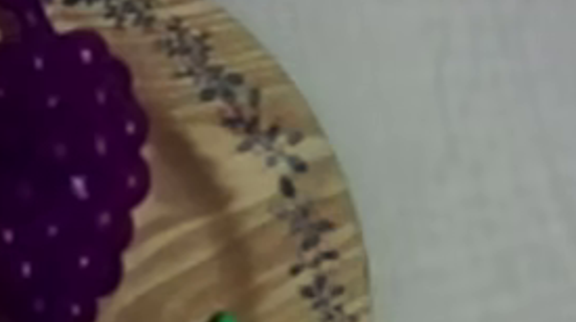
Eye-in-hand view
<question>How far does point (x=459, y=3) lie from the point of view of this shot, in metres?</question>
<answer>0.395</answer>
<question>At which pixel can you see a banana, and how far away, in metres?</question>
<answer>No banana visible.</answer>
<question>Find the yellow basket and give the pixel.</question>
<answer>No yellow basket visible.</answer>
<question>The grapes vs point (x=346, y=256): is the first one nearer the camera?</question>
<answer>Yes.</answer>
